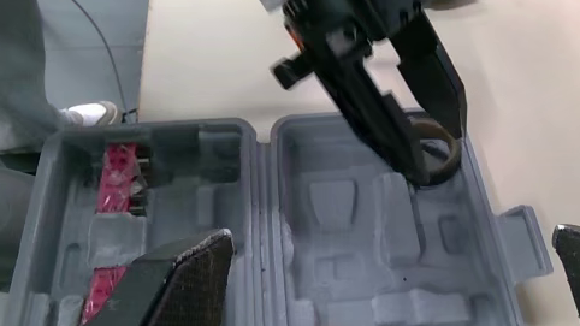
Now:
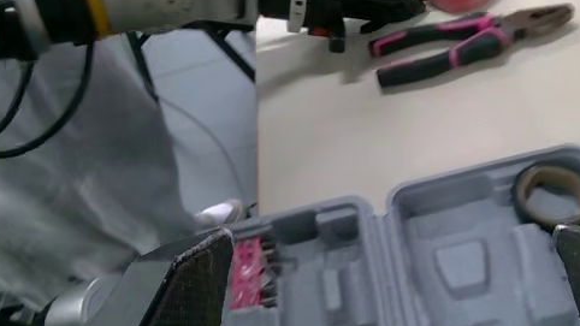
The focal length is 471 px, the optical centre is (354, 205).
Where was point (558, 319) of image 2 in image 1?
[405, 258]
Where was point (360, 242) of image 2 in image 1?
[239, 165]
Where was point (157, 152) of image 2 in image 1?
[20, 30]
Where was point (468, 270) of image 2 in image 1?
[337, 205]
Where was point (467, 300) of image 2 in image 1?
[331, 232]
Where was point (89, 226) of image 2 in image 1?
out of view
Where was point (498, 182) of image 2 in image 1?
hidden
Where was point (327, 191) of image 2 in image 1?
[214, 110]
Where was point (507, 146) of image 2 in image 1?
hidden
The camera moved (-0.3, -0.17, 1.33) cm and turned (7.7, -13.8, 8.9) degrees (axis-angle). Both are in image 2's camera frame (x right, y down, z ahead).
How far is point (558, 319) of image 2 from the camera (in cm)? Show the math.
In image 1: (405, 258)
Lens distortion: small
With the camera's turn undone = (405, 258) rotated by (-7.7, 13.8, -8.9) degrees = (541, 310)
Shift in x = 541 - 558 = -17 px
Pixels from centre = 541 - 354 = 187 px
Depth = (focal length * move right - pixels from centre * move ahead) / shift = (471 * (-0.3) - 187 * 1.33) / (-17) = (-141.3 - 248.71) / (-17) = -390.01 / (-17) = 22.9 cm
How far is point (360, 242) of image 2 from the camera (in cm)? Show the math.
In image 1: (239, 165)
Lens distortion: small
With the camera's turn undone = (239, 165) rotated by (-7.7, 13.8, -8.9) degrees = (355, 238)
Shift in x = 355 - 360 = -5 px, too small to triangulate
Depth by eye ≈ 27.8 cm
